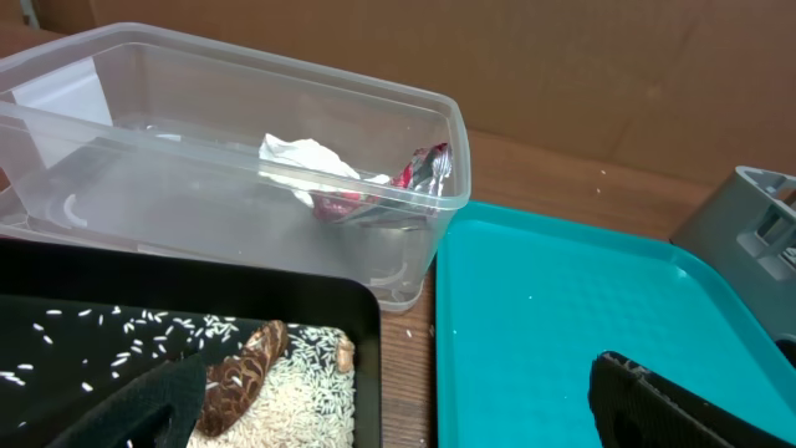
Along the approach axis, how far is the black tray near (47,273) ahead of the jaws?
[A] 8.3 cm [B] 13.0 cm
B
Along the approach axis, how far is the teal tray near (560,290) ahead of the jaws?
[A] 12.5 cm [B] 23.0 cm
B
Along the approach axis, how far is the rice near (300,415) ahead of the jaws?
[A] 8.5 cm [B] 4.6 cm
A
what sideways move puts the gripper in line with the rice near (300,415)?
[A] right 5.5 cm [B] left 5.5 cm
B
How much do the fingers need to go left or right to get in line with the black tray near (47,273)?
[A] right 20.9 cm [B] left 20.9 cm
B
What's the vertical misalignment between the gripper heading and the rice near (300,415), seen in the wrist cam?
[A] down 12.3 cm [B] up 12.3 cm
A
How should I move, left or right, to get my gripper in line with the teal tray near (560,290)?
[A] right [B] left
A
